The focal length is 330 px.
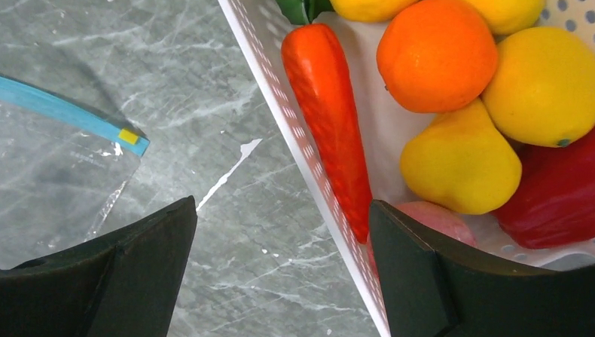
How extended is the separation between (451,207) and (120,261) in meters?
0.204

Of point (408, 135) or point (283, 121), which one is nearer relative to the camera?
point (283, 121)

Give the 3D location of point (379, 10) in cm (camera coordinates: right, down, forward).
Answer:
(5.5, -10.5, 21.7)

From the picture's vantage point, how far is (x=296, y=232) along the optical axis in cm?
28.7

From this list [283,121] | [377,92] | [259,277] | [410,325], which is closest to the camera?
[410,325]

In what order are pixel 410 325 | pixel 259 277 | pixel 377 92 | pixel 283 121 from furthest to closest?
pixel 259 277 > pixel 377 92 > pixel 283 121 > pixel 410 325

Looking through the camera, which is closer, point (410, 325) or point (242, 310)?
point (410, 325)

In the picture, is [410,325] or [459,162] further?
[459,162]

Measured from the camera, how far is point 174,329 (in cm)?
30.5

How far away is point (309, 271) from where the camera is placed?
0.290m

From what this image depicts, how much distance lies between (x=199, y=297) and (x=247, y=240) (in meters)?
0.071

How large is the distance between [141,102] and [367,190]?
0.682 feet

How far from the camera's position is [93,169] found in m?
0.294

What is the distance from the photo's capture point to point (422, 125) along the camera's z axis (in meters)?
0.269

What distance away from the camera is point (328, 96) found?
228mm

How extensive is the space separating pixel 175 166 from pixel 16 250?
0.182 meters

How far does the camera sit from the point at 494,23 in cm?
21.8

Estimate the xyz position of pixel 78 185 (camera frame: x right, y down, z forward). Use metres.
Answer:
(-0.202, 0.015, 0.297)

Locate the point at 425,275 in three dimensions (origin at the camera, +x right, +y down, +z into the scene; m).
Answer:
(0.033, 0.027, 0.084)

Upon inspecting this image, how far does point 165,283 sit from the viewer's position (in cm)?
11.5

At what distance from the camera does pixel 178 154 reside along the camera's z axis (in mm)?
287

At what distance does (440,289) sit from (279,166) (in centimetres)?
21.3

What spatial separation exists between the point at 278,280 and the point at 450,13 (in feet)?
0.797
